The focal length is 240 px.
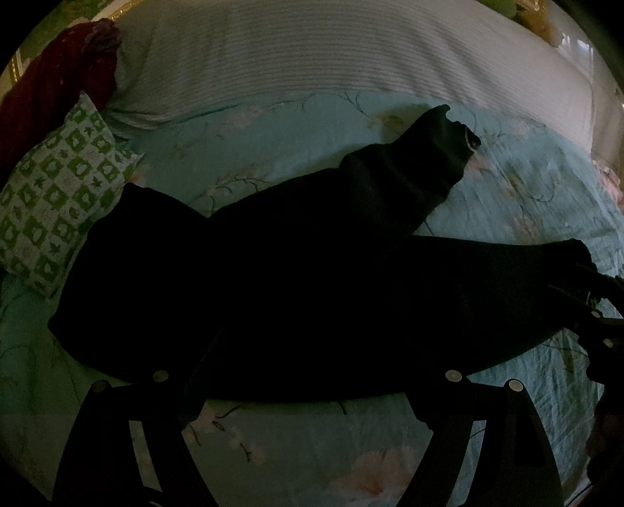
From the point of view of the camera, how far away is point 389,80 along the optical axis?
0.364 m

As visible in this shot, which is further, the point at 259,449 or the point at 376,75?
the point at 376,75

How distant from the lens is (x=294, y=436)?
0.147 meters

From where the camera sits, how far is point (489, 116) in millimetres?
379

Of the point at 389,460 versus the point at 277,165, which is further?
the point at 277,165

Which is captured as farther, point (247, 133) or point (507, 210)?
point (247, 133)

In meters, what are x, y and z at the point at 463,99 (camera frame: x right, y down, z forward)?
(0.354, -0.371, 0.374)

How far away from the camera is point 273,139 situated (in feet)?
1.151

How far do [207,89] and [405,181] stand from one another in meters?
0.440

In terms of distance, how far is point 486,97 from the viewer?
0.356m

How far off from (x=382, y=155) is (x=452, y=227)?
12.8cm

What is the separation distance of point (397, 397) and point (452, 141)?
38.2 centimetres

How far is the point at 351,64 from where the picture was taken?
33.9cm

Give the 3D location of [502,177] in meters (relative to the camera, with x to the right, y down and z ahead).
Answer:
(0.333, -0.144, 0.299)

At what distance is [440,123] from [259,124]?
0.313m

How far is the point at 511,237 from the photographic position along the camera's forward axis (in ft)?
0.720

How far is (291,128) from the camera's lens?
360mm
